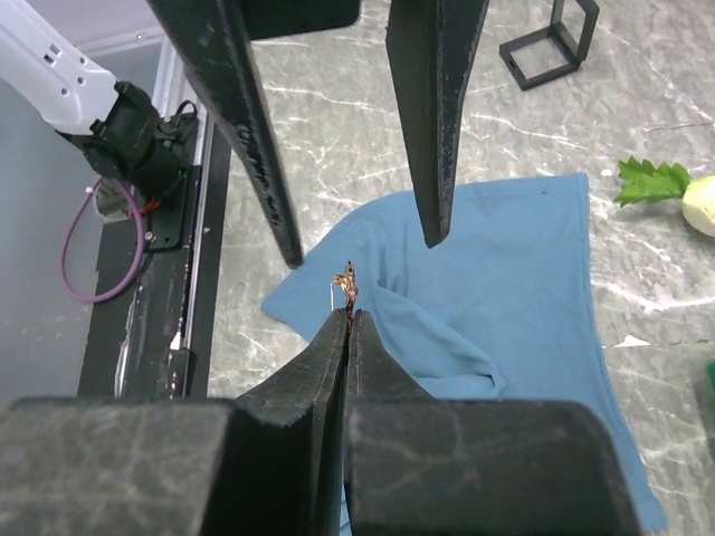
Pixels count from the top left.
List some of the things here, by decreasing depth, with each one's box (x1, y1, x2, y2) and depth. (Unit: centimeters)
- black cube frame: [499, 0, 600, 90], 49.7 cm
- blue cloth: [263, 174, 667, 530], 42.5 cm
- green object: [616, 156, 690, 207], 40.5 cm
- white vegetable with leaves: [616, 156, 715, 238], 40.5 cm

